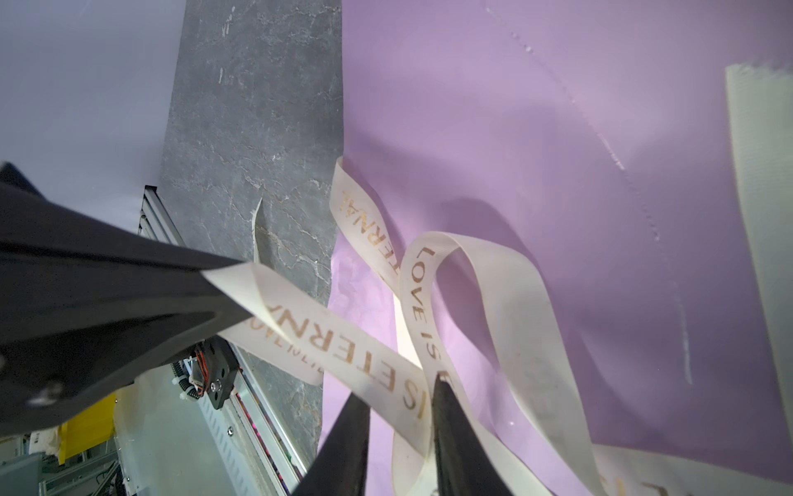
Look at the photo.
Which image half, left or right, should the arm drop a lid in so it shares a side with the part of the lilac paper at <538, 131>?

right

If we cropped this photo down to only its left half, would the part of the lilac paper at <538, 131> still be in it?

no

